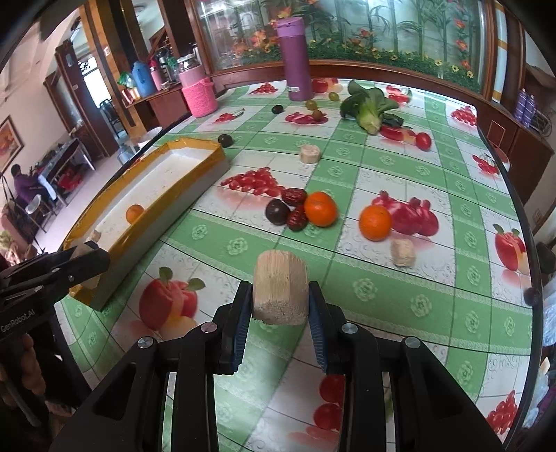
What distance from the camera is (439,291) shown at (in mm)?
155

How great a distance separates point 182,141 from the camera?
33.6cm

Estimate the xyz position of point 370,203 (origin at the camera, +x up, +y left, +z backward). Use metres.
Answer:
(0.034, -0.110, -0.231)

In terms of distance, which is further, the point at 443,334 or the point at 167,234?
the point at 167,234

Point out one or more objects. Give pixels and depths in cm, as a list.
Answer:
- pale beige cylindrical chunk (280, 292): 9.9 cm
- leafy green vegetable (368, 104): 30.5 cm
- pink knitted bottle (200, 94): 44.5 cm
- dark plum (277, 212): 22.1 cm
- purple flask (295, 59): 36.7 cm
- cherry tomato (423, 140): 26.7 cm

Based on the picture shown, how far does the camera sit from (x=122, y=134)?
3218mm

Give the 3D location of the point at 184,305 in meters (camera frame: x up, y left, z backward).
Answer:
(-0.073, 0.091, -0.191)

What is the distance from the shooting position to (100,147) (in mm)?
2594

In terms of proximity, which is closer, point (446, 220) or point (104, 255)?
point (104, 255)

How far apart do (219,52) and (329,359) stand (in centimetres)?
168.4

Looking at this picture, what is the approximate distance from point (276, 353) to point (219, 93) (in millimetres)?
777

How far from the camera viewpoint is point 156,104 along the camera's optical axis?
4.310ft

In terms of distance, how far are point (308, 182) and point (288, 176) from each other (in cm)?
3.0

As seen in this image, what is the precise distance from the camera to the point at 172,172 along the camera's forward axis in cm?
34.3

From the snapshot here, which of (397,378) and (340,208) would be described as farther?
(340,208)

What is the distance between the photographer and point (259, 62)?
1.047m

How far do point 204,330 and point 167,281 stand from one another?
164 millimetres

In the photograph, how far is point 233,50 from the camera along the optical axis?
3.345 ft
